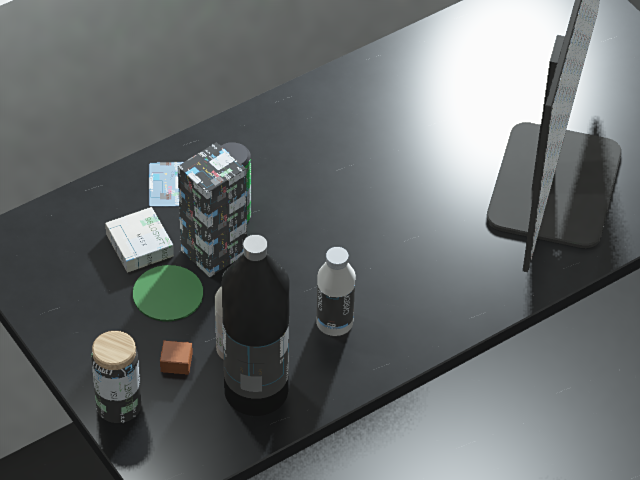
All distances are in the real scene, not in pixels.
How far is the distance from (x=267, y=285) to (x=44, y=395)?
1.258 meters

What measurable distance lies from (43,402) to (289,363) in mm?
1043

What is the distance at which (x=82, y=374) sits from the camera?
3043 mm

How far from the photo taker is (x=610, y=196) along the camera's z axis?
3261mm

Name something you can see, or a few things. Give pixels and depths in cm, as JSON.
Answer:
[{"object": "block", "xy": [176, 357], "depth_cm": 303.1}, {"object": "bottle", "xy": [255, 330], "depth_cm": 285.9}]

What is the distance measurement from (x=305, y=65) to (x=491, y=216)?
66.4 centimetres

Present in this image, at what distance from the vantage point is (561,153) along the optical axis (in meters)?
3.313

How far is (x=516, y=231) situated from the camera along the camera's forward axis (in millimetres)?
3214

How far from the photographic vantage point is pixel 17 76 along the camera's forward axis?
337.2 centimetres

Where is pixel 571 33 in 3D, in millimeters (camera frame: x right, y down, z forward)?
(326, -268, 2867)

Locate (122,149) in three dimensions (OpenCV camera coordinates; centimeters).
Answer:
(-32.5, -14.9, 363.7)

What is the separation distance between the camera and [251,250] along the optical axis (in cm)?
278.7

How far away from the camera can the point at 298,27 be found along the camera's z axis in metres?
3.691

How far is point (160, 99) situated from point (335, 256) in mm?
717

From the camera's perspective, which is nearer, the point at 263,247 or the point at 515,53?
the point at 263,247

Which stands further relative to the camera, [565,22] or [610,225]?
[565,22]

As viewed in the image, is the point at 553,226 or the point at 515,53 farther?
the point at 515,53

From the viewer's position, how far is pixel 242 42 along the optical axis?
363.2 cm
